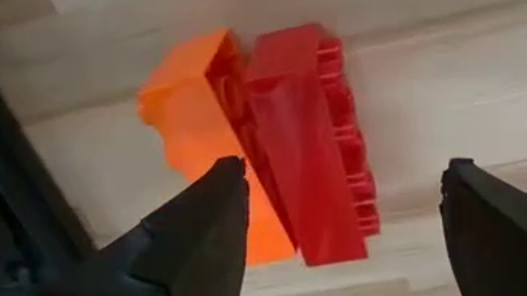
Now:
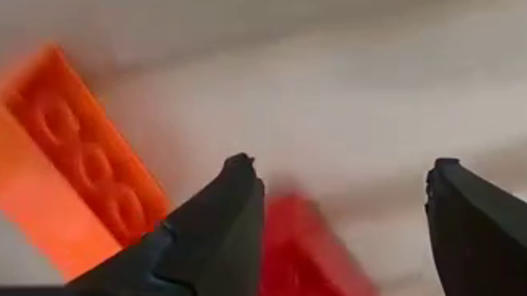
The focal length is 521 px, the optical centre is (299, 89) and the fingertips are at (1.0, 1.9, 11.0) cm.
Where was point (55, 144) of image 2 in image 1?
[233, 113]
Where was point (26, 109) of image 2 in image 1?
[213, 81]
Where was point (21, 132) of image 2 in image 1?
[214, 100]
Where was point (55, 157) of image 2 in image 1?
[234, 124]
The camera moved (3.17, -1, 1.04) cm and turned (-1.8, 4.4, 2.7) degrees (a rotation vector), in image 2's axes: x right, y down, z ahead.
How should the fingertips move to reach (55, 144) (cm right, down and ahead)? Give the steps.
Match in image 1: (233, 113)
Lens distortion: small
Without the rotation = (233, 113) rotated by (1.8, -4.4, -2.7) degrees = (193, 101)
Shift in x = 193 - 55 = 138 px
Pixels from centre = 193 - 299 = -106 px
Depth = (focal length * move right - pixels from centre * move ahead) / shift = (521 * 3.17 - (-106) * 1.04) / 138 = (1651.57 - (-110.24)) / 138 = 1761.81 / 138 = 12.8 cm
Right of the camera = (x - centre x) * depth / focal length = (55 - 299) * 12.8 / 521 = -6.0 cm
Down from the camera = (y - centre y) * depth / focal length = (144 - 89) * 12.8 / 521 = 1.4 cm
From the fingertips = (right, down, depth) - fingertips = (-6.0, 1.4, 12.8) - (1.0, 1.9, 11.0) = (-7.0, -0.5, 1.8) cm
If I closed now, would that point be between the fingertips? no
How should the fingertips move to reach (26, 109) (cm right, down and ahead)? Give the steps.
Match in image 1: (213, 81)
Lens distortion: small
Without the rotation = (213, 81) rotated by (1.8, -4.4, -2.7) degrees = (171, 69)
Shift in x = 171 - 26 = 145 px
Pixels from centre = 171 - 299 = -128 px
Depth = (focal length * move right - pixels from centre * move ahead) / shift = (521 * 3.17 - (-128) * 1.04) / 145 = (1651.57 - (-133.12)) / 145 = 1784.69 / 145 = 12.3 cm
Right of the camera = (x - centre x) * depth / focal length = (26 - 299) * 12.3 / 521 = -6.4 cm
Down from the camera = (y - centre y) * depth / focal length = (109 - 89) * 12.3 / 521 = 0.5 cm
From the fingertips = (right, down, depth) - fingertips = (-6.4, 0.5, 12.3) - (1.0, 1.9, 11.0) = (-7.4, -1.4, 1.3) cm
If I closed now, would that point be between the fingertips? no
